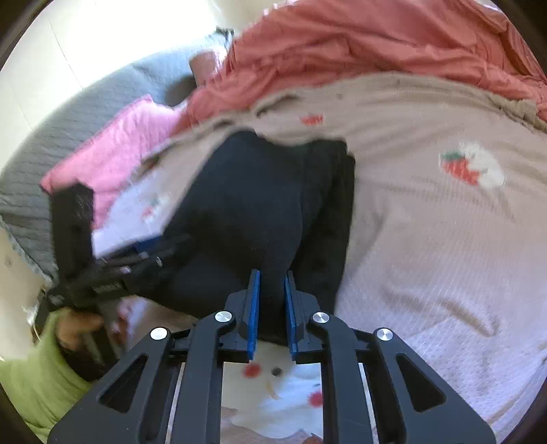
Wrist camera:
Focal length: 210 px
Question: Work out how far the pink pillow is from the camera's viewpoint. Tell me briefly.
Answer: Depth: 0.645 m.

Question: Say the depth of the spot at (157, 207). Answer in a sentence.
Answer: Its depth is about 0.426 m.

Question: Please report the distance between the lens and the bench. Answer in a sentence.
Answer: I can't tell, because I don't see any bench.

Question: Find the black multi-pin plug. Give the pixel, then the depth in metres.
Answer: This image doesn't seem to have a black multi-pin plug in it.

